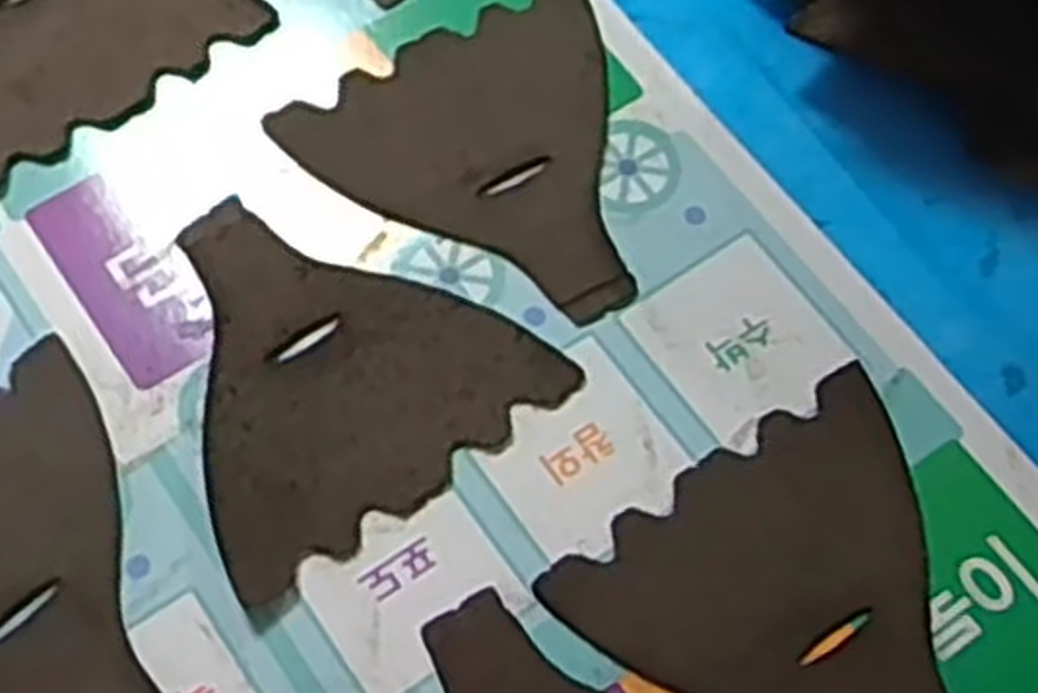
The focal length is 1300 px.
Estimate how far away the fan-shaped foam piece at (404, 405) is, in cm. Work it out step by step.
Edges: (238, 600), (576, 363)
Actual span ≈ 14.0 cm
Span in the image = √((576 - 238)² + (600 - 363)²) = 413 px
Depth = focal length · actual span / span in the image = 1300 · 14.0 / 413 = 44.1 cm
